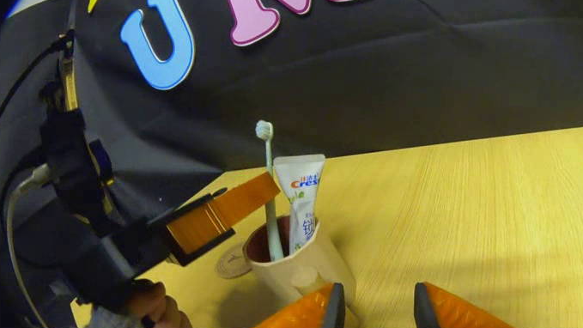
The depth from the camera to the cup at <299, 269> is 18.6 cm.
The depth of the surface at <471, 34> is 29.7 cm.
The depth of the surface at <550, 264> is 13.2 cm.
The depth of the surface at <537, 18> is 21.8 cm.
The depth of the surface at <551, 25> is 20.8 cm.
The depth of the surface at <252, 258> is 21.8 cm.
